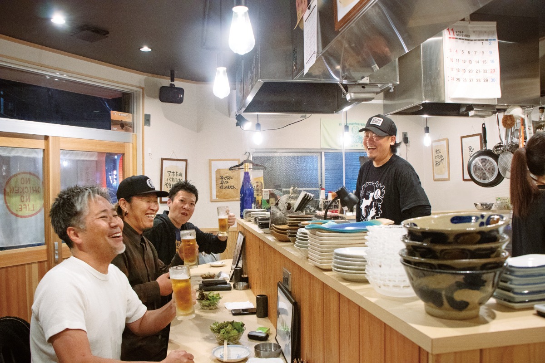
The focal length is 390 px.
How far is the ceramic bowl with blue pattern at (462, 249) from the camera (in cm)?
81.8
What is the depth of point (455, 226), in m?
0.84
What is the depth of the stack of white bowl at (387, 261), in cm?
107.7
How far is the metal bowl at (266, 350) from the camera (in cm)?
194.9
